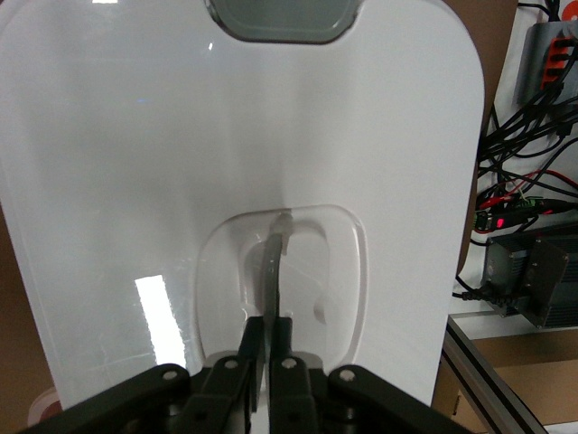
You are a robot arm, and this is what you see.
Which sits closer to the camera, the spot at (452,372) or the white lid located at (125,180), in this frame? white lid located at (125,180)
